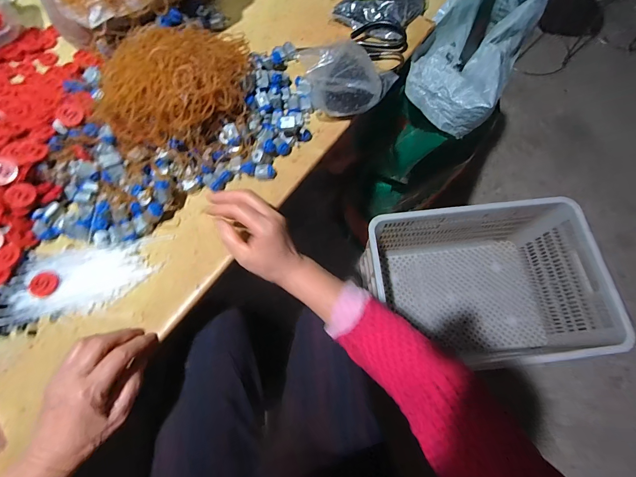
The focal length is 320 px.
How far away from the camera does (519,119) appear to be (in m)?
1.342

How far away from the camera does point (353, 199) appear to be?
924mm

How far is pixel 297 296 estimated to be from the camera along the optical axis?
16.01 inches

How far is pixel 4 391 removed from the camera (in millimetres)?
397

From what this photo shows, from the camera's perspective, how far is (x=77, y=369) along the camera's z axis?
343 millimetres

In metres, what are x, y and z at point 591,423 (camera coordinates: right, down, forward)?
(0.858, 0.580, 0.995)

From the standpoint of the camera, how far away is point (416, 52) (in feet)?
1.882

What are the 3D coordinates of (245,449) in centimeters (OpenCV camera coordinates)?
(-9.6, 28.3, 44.5)

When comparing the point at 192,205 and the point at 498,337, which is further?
the point at 498,337

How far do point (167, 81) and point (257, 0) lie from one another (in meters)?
0.333

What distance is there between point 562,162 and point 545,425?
3.097ft

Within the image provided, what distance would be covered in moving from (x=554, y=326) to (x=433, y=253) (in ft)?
1.396

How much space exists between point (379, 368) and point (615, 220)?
4.150ft

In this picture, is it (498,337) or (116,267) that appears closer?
(116,267)

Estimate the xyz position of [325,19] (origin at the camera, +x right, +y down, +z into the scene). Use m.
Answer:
(0.015, -0.399, 0.581)

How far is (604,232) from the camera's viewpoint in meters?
1.185

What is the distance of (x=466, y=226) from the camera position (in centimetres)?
98.0

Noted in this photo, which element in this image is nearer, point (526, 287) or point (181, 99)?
point (181, 99)

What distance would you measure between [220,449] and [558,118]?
1682 mm

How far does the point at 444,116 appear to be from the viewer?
52.4 cm

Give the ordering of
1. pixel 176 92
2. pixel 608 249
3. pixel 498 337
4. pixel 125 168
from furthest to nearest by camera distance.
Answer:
pixel 608 249 → pixel 498 337 → pixel 125 168 → pixel 176 92

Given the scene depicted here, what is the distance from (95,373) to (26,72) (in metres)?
0.553

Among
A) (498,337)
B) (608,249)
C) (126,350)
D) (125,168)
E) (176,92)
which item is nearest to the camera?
(126,350)
